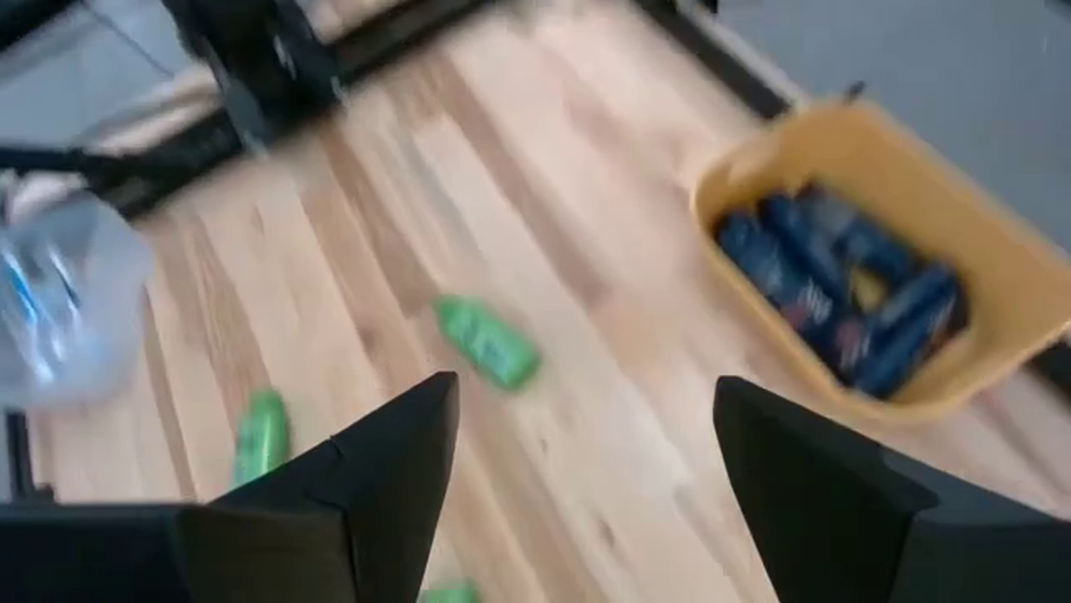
**Question:** Hey, how wide's the green bottle @ (492, 344)? (Unit: cm)
**Answer:** 3.8

**Question:** the depth at the yellow bin @ (839, 143)? (Unit: cm)
**Answer:** 40.1

